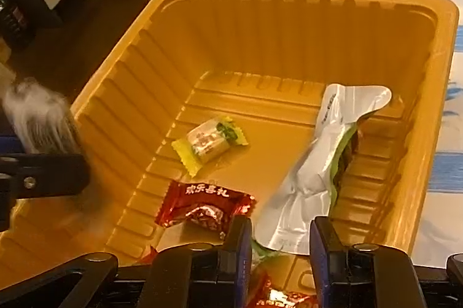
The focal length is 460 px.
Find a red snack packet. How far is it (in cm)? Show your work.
Location: (210, 206)
Opposite edges: (201, 226), (210, 183)
Size in pixels = √((210 − 201)² + (226 − 183)²) = 44 px
True size ≈ 2.6 cm
Depth = focal length × true size ÷ size in pixels = 460 × 2.6 ÷ 44 = 27.2 cm
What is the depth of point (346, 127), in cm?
26.3
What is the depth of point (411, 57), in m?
0.279
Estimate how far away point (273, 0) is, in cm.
30.0
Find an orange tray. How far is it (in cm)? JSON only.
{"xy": [251, 54], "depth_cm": 33.4}
